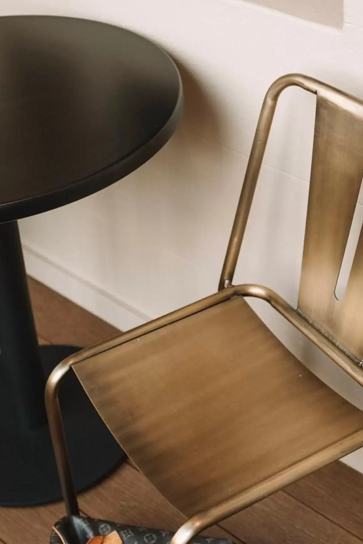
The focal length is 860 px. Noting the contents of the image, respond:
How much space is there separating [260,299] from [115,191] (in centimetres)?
46

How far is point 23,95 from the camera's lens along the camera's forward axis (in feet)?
4.96

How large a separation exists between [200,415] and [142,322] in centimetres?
82

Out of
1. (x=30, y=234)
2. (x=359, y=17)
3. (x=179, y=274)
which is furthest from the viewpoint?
(x=30, y=234)

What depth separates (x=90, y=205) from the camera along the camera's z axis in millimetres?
2069

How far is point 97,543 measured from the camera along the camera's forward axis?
1446 millimetres

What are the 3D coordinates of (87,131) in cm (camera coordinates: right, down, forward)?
(-15, -23, 140)

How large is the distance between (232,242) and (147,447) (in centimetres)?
41

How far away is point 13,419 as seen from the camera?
1922mm

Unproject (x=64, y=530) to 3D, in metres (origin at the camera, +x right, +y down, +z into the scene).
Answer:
(-0.20, 0.45, 1.47)

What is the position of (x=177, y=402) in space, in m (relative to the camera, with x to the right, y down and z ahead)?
(-0.01, 0.21, 1.37)

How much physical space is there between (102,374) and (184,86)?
1.98 ft

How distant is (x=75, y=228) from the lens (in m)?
2.16

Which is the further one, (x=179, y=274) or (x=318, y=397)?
(x=179, y=274)

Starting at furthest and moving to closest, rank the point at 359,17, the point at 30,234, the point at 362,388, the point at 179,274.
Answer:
1. the point at 30,234
2. the point at 179,274
3. the point at 362,388
4. the point at 359,17

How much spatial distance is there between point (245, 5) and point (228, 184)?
0.36m

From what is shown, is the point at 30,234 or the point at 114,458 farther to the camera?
the point at 30,234

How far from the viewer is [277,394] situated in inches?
54.4

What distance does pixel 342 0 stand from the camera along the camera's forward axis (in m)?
1.42

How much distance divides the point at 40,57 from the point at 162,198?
40cm

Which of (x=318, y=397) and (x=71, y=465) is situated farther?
(x=71, y=465)

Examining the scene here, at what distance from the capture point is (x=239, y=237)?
1507 mm

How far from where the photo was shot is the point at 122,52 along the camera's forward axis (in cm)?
161
